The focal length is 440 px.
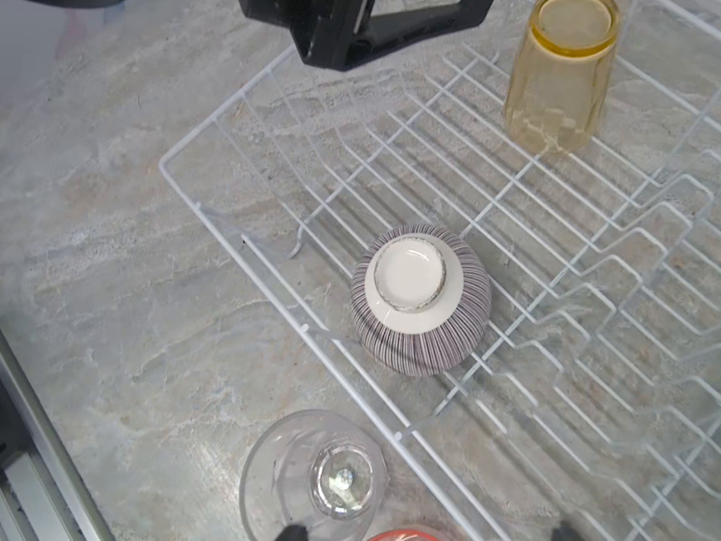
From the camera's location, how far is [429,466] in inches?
12.83

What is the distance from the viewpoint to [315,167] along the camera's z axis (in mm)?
445

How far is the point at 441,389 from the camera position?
0.34 metres

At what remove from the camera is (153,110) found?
515mm

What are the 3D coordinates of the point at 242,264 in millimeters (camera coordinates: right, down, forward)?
(-71, -3, 291)

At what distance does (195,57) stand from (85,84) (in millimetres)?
126

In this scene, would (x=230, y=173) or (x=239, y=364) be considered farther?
(x=230, y=173)

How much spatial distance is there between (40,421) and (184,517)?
160mm

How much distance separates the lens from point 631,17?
1.378 ft

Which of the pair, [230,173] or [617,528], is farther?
[230,173]

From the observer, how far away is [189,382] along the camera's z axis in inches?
15.62

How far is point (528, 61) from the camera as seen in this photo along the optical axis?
319mm

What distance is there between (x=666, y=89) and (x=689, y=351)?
0.765 feet

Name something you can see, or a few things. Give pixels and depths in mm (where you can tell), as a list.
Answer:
- clear tumbler (316, 485)
- purple-striped bowl (420, 302): 285 mm
- dish rack (648, 234): 341 mm
- yellow tumbler (563, 70): 298 mm

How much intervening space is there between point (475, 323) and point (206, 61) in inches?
16.16

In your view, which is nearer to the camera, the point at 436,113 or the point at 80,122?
the point at 436,113

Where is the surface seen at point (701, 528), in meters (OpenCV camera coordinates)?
(0.239, 0.170, 0.265)

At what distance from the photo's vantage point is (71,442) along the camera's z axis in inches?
15.85
